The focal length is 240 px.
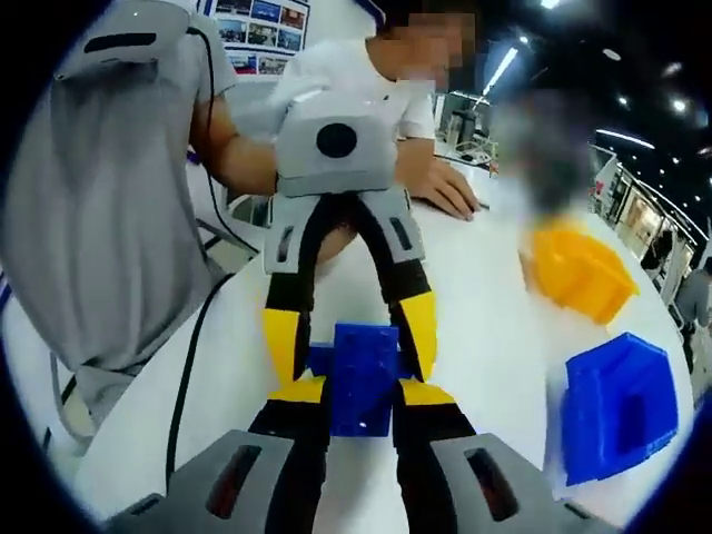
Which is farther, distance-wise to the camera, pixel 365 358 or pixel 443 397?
pixel 365 358

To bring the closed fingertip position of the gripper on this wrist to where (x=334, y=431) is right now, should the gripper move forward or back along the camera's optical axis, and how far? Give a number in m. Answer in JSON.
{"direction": "back", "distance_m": 0.030}

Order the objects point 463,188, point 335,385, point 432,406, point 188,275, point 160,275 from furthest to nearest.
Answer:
point 463,188, point 188,275, point 160,275, point 335,385, point 432,406

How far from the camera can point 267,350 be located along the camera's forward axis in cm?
15.5

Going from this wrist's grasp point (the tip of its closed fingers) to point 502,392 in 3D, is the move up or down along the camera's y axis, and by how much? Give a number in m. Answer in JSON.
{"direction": "down", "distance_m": 0.041}

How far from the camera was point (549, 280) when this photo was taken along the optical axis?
224 millimetres

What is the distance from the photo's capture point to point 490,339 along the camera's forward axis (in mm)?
181

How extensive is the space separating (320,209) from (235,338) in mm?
118

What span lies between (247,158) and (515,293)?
0.385m

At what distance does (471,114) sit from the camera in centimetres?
84.9

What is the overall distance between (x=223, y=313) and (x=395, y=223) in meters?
0.158

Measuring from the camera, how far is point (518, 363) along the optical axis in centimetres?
16.2

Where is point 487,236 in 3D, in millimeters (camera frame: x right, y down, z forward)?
(197, -50, 327)

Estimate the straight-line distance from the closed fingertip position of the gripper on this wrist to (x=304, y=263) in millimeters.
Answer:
74

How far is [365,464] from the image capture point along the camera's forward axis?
0.337 ft

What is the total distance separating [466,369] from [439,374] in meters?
0.024

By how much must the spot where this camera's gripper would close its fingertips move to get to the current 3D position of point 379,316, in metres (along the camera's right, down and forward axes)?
(0.004, -0.016, 0.065)

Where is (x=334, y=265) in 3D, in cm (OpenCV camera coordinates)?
(-2.7, -0.3, 23.6)

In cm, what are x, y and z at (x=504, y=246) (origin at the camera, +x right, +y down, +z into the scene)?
(21.8, -3.4, 31.0)

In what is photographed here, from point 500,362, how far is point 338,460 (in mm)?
147

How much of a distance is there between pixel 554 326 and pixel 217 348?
334 mm

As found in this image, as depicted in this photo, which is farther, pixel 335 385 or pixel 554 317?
pixel 554 317

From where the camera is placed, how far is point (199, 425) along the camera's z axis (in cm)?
10.0

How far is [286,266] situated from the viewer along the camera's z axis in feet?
0.427

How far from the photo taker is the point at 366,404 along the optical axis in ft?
0.337

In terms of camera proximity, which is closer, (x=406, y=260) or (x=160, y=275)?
(x=406, y=260)

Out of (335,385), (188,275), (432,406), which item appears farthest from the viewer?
(188,275)
